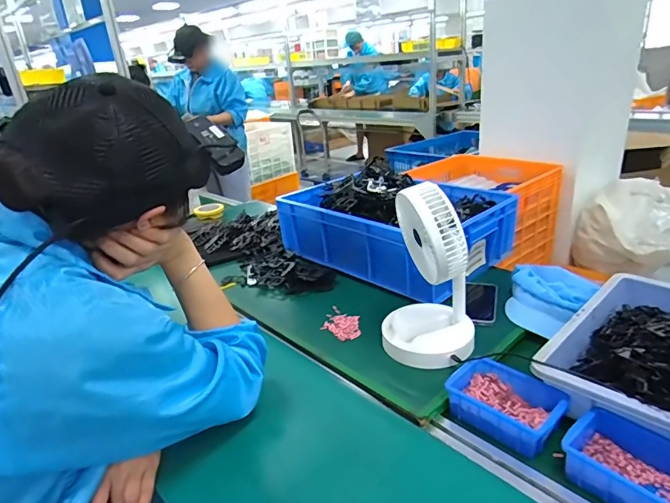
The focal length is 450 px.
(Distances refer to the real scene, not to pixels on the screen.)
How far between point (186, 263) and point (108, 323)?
21.0 centimetres

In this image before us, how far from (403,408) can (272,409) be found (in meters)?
0.194

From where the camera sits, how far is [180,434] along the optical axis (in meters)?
0.580

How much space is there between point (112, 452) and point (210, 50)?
2.220 m

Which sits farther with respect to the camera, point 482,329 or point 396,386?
point 482,329

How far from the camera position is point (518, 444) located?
0.576m

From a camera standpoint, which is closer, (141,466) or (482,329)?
(141,466)

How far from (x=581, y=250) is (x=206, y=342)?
145.3 centimetres

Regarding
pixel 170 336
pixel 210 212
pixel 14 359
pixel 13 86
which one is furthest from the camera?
pixel 13 86

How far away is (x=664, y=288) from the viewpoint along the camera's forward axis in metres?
0.729

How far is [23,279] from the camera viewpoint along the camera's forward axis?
1.504 ft

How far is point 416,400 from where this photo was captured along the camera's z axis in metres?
0.658

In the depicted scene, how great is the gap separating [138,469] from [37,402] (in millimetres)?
199

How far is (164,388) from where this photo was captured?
511 millimetres

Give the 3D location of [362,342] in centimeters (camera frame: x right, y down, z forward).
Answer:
(5.0, 16.4, 80.8)

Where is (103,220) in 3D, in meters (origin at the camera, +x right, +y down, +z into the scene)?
(-0.266, -0.035, 0.528)

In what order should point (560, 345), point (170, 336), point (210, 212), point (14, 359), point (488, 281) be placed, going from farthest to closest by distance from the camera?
point (210, 212) → point (488, 281) → point (560, 345) → point (170, 336) → point (14, 359)

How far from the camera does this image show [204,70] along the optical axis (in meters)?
2.377

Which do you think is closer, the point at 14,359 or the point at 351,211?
the point at 14,359

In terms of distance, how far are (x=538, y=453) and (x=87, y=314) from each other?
1.805 feet

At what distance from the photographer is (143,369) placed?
19.25 inches

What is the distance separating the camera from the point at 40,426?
46.8cm

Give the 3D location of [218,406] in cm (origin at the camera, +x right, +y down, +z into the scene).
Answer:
(-15.6, 20.9, 61.2)
